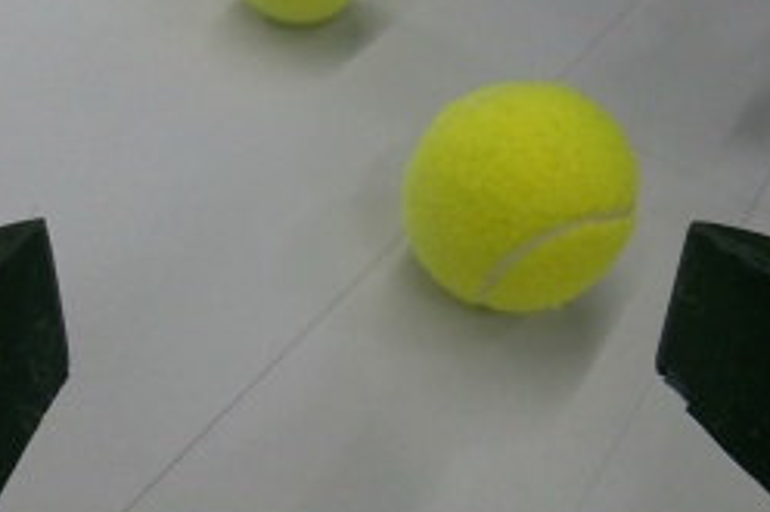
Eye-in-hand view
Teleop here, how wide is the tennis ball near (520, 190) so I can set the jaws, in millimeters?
61

